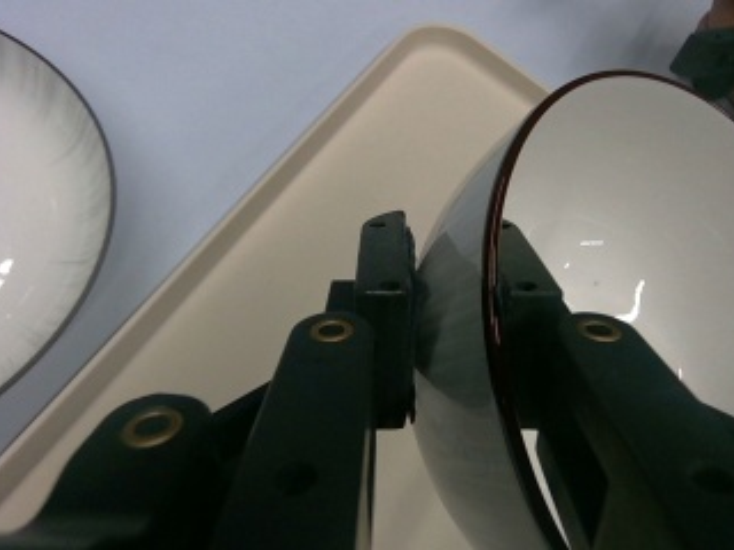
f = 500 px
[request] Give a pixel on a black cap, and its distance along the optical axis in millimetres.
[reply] not in this picture
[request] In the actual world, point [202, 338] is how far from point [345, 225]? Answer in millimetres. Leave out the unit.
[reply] 83
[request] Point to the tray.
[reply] [260, 264]
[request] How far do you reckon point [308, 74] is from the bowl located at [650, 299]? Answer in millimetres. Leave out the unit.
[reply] 208
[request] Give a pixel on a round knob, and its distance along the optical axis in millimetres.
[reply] not visible
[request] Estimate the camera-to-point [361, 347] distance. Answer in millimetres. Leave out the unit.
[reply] 70
